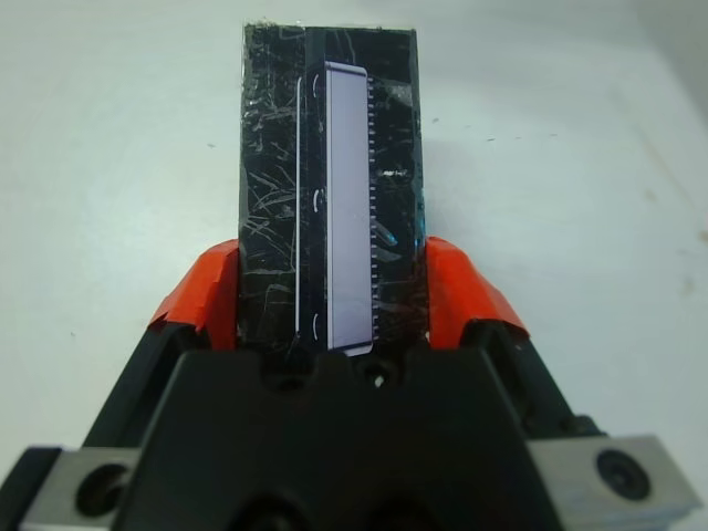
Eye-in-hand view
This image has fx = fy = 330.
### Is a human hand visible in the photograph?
No, none is visible.

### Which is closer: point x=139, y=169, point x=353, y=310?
point x=353, y=310

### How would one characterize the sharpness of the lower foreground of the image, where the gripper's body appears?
Somewhat blurred

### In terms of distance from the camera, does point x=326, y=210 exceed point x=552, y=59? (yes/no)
No.

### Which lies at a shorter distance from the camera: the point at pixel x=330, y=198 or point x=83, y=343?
point at pixel x=330, y=198

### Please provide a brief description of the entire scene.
A black gripper with orange-red fingertips holds a dark rectangular object between its two fingers. The object has a scuffed, shiny surface bearing a pale vertical strip. Behind it is a plain white surface marked by a few small specks.

